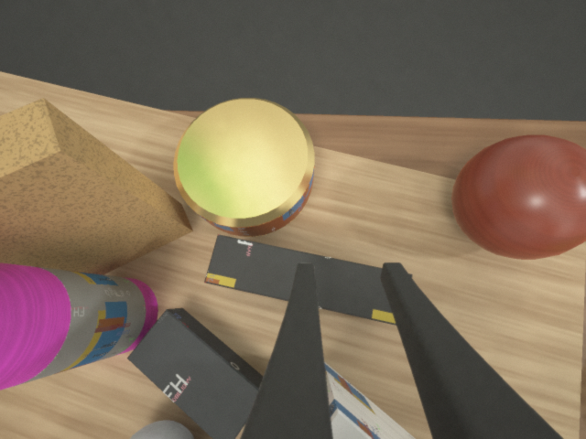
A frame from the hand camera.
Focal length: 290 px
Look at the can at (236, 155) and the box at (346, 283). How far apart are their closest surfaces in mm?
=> 8
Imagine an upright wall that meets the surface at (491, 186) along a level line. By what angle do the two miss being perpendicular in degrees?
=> 54
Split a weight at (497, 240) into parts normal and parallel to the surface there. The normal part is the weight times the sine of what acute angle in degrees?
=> 11
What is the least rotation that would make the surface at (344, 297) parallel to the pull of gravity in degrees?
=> 90
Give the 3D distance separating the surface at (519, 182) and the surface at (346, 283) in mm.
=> 92
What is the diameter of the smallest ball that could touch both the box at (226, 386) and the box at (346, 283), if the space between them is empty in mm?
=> 27
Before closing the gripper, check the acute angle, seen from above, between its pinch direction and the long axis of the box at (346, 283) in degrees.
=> 12
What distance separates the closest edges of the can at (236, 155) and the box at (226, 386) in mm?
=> 53
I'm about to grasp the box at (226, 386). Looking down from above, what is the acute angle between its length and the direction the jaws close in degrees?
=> 37
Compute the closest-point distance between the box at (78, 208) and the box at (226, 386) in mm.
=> 43
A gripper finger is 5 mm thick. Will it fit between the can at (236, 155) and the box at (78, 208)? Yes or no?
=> Yes.
